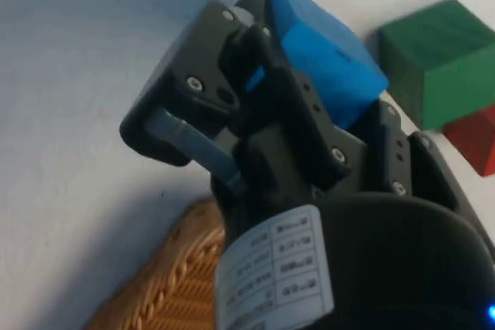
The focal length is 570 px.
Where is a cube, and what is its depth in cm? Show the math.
Position in the image: (439, 54)
Opposite edges: (422, 10), (466, 115)
Span in pixels = √((466 - 422)² + (115 - 10)²) = 114 px
Actual span ≈ 6.7 cm
Distance from the camera = focal length · actual span / span in pixels = 570 · 6.7 / 114 = 33.5 cm
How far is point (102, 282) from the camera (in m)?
0.42
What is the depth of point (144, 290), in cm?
35.9
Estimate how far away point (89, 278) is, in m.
0.41
